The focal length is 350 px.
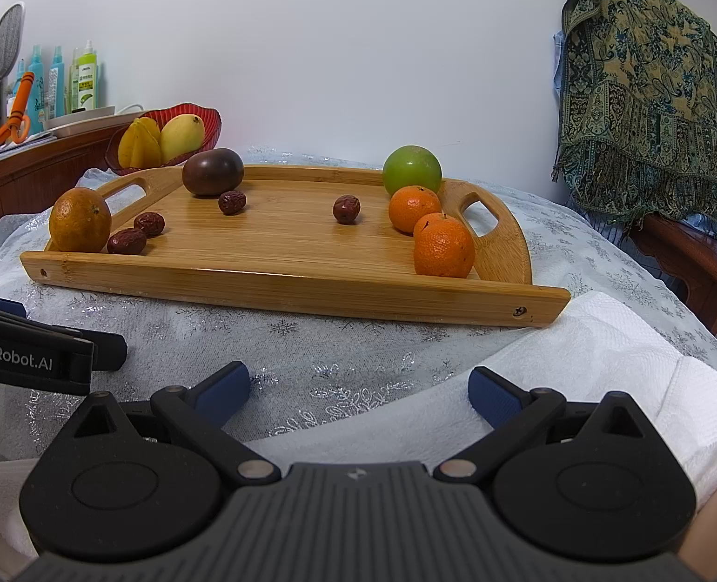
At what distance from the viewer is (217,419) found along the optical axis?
10.0 cm

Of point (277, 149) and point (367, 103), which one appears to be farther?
point (277, 149)

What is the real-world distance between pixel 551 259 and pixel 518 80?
559mm

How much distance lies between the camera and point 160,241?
0.759 ft

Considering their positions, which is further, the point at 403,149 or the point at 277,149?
the point at 277,149

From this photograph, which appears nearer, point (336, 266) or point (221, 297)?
point (221, 297)

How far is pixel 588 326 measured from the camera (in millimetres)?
181

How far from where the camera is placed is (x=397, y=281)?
0.170 m

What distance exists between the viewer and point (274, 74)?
62.2cm

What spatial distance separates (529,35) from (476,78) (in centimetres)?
17.6

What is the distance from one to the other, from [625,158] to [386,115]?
51.9 cm

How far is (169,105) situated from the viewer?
0.650m

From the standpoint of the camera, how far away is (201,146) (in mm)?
480

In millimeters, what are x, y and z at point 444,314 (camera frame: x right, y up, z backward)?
(45, -13, -180)

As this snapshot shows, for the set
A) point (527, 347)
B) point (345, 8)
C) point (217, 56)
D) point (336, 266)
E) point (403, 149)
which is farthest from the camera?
point (217, 56)

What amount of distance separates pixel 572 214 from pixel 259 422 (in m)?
0.572

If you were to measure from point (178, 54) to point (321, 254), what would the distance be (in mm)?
750

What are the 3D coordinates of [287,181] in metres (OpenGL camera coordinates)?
(-0.083, 0.128, -0.385)

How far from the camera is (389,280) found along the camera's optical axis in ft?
0.558

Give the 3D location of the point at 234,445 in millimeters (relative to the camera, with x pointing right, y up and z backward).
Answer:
(-26, -32, -64)

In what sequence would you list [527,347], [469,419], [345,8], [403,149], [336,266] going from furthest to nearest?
[345,8] → [403,149] → [336,266] → [527,347] → [469,419]

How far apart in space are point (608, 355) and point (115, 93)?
3.484 ft

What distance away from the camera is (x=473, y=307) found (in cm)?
17.6
